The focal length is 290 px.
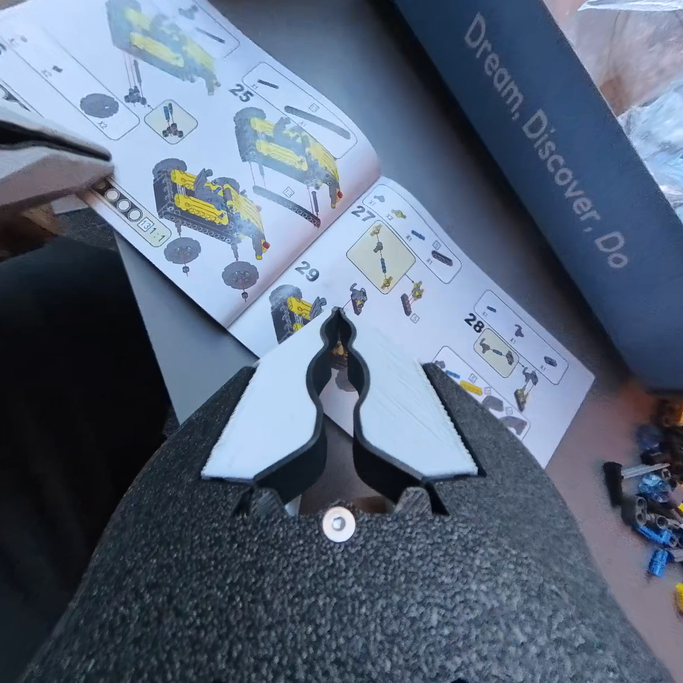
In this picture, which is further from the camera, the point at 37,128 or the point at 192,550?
the point at 37,128

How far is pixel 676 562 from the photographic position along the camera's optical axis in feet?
0.578

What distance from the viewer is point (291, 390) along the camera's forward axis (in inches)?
3.40

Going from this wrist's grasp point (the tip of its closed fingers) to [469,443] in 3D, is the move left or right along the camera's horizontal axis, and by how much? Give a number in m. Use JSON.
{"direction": "right", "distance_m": 0.032}

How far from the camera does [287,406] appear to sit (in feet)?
0.266

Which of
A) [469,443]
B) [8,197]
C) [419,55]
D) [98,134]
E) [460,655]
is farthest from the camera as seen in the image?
[419,55]

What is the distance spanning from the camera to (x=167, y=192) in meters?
0.139

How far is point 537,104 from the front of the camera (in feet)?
0.473

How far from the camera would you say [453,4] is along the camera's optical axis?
151mm

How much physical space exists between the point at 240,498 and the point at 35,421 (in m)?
0.208

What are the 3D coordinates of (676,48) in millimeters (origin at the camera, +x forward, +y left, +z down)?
(176, -206, -180)

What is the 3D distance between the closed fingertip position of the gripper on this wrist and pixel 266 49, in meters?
0.161

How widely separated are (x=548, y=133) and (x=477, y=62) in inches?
2.21

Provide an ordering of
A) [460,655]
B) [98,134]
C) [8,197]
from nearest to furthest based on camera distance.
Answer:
1. [460,655]
2. [8,197]
3. [98,134]

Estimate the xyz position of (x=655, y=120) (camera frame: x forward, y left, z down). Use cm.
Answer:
(18.7, -20.5, -14.4)

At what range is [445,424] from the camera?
7.6cm

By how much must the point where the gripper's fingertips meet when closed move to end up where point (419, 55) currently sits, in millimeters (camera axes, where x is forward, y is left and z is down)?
(36, -52, -174)

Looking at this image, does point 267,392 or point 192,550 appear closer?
point 192,550

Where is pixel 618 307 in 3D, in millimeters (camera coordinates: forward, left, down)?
(164, -159, -20)

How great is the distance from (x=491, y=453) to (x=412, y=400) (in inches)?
0.92

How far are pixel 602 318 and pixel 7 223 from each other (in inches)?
38.97

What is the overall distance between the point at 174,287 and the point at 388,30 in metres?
0.214

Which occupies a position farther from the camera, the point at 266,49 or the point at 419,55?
the point at 419,55

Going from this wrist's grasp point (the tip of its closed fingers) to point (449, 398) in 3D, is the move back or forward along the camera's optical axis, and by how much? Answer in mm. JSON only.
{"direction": "back", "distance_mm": 69}

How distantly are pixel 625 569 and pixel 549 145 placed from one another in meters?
0.245

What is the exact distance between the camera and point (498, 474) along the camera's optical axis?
0.211ft

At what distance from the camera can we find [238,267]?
0.140 metres
